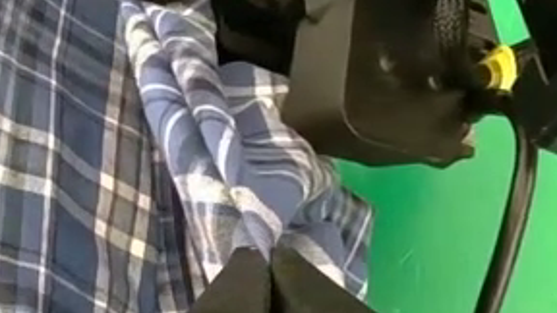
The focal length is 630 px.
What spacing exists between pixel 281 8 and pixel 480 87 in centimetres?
6.8

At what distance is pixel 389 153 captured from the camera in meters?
0.190

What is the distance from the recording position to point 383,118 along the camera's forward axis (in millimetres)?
186

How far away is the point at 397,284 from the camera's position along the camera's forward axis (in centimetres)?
31.8

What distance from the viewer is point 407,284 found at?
0.318 meters

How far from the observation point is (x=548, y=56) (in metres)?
0.155

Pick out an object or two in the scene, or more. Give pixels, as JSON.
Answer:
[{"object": "plaid shirt", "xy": [229, 209]}]

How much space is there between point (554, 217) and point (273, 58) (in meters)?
0.187

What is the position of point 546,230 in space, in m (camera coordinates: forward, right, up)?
(0.332, 0.131, -0.037)

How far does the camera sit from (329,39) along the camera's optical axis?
0.623ft

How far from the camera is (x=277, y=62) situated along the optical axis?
0.228 m

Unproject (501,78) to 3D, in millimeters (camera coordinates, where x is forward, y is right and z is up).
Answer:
(198, 65, 23)

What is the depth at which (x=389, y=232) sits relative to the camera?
32.8 centimetres
